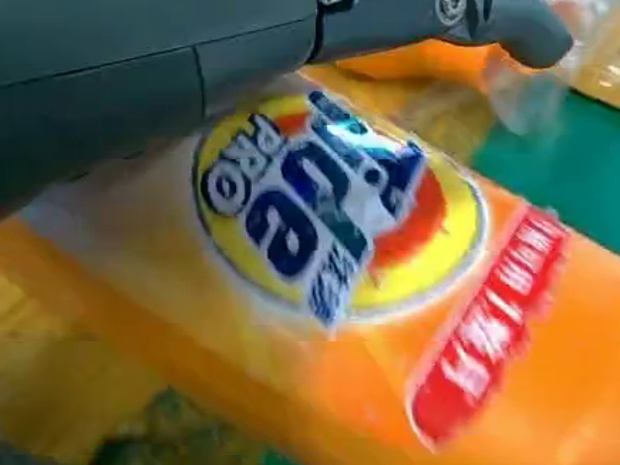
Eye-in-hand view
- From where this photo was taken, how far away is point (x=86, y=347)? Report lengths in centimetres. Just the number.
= 16.3
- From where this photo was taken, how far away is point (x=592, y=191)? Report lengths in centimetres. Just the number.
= 21.5
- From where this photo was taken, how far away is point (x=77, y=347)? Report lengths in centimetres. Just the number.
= 16.2
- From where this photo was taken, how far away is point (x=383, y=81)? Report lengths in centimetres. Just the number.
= 22.2
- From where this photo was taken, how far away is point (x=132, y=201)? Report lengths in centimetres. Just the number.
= 10.8
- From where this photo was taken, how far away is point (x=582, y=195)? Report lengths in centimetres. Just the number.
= 21.3
